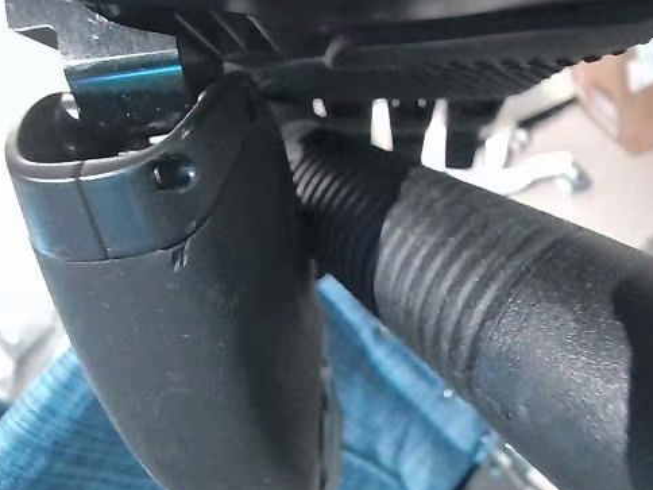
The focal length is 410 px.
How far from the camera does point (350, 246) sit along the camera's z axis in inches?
3.06

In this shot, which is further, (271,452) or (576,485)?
(271,452)

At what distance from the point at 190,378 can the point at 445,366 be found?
0.043 m

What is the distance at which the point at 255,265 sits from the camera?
0.070 meters

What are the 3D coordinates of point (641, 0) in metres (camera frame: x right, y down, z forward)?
(0.041, -0.032, 0.048)

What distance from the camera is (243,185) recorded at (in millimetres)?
66

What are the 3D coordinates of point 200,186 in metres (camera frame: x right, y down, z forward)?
(-0.018, -0.008, 0.060)

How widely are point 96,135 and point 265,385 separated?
0.050 m

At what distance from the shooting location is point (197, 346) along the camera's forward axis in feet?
0.226

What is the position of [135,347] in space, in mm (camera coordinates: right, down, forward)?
(-30, 16, 68)

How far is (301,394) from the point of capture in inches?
3.35

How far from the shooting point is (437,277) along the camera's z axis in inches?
2.62

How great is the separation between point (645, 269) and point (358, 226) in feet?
0.154

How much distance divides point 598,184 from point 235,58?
0.816m

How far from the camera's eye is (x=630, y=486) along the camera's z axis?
0.156ft

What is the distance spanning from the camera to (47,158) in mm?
61

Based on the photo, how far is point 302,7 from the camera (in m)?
0.048

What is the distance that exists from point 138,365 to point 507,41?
0.246 feet

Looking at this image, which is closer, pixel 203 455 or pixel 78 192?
pixel 78 192

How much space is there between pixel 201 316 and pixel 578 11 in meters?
0.068

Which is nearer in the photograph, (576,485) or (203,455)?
(576,485)
